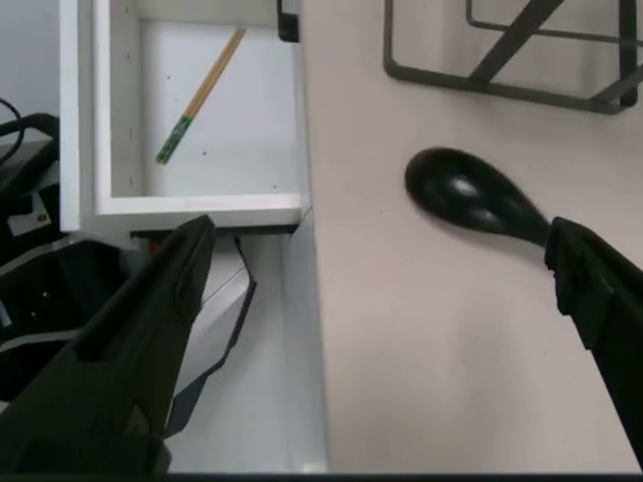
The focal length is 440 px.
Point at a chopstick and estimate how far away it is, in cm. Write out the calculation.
Pixel: (201, 93)
Endpoints: (160, 162), (242, 28)
Span in the image = sqrt((242 - 160)**2 + (162 - 28)**2) = 157 px
Physical span ~ 22.0 cm
Distance from the camera = focal length * physical span / span in the image = 440 * 22.0 / 157 = 61.7 cm
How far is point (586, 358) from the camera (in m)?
0.218
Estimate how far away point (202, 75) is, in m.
0.609
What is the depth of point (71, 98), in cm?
41.9
